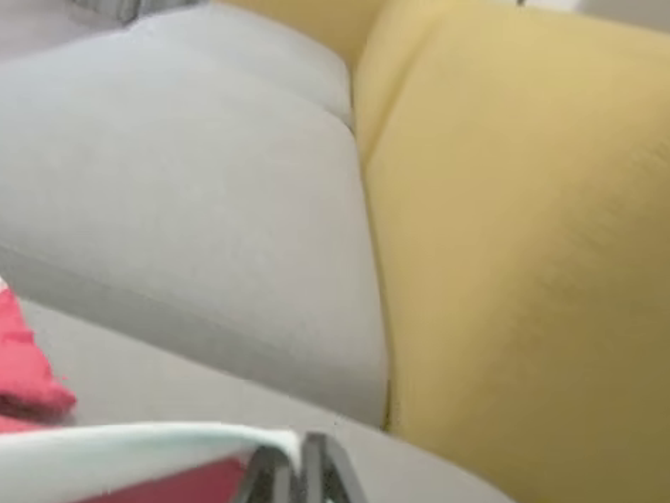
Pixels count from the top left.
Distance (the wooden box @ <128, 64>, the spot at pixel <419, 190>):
No wooden box in this image
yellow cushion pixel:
<628, 260>
